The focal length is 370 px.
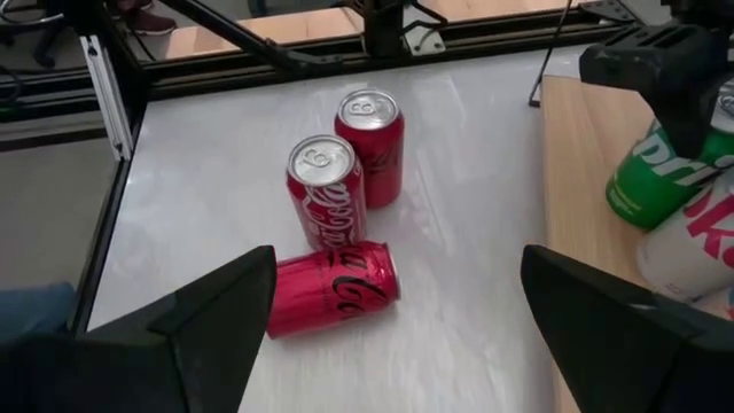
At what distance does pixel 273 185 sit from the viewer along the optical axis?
0.449 m

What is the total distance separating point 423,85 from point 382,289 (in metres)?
0.333

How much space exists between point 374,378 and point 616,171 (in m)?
0.293

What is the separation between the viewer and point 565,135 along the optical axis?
0.406 m

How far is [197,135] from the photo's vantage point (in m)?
0.501

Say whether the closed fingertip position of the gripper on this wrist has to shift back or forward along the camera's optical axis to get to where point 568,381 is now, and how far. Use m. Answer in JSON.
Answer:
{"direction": "back", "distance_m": 0.022}

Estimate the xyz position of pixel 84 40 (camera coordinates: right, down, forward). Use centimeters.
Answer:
(-34.3, -20.3, 45.4)

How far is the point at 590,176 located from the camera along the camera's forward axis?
1.231 feet

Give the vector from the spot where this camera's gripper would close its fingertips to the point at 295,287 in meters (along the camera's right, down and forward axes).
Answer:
(-0.068, 0.048, 0.199)

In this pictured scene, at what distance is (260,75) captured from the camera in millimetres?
539

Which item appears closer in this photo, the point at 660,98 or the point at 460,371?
the point at 660,98

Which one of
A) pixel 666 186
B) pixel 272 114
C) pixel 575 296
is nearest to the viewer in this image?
pixel 575 296

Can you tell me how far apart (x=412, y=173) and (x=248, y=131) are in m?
0.228

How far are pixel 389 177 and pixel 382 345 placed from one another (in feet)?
0.520

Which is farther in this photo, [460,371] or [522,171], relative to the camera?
[522,171]

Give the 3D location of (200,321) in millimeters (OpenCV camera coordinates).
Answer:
(-30, 21, 67)

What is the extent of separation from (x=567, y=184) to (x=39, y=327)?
53.8cm

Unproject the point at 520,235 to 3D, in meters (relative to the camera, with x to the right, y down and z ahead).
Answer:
(0.164, 0.031, 0.393)

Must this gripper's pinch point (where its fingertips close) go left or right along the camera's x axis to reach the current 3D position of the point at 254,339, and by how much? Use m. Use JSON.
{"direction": "left", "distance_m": 0.037}

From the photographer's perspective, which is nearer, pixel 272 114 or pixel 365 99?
pixel 365 99

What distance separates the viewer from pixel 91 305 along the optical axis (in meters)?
0.374

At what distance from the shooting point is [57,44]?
1.796 metres

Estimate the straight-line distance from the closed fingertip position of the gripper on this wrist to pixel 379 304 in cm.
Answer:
21.6

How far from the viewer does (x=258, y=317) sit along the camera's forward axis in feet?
0.304

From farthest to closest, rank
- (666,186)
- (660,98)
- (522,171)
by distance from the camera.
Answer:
(522,171)
(666,186)
(660,98)

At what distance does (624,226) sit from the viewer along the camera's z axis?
1.119 feet

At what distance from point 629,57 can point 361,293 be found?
237 mm
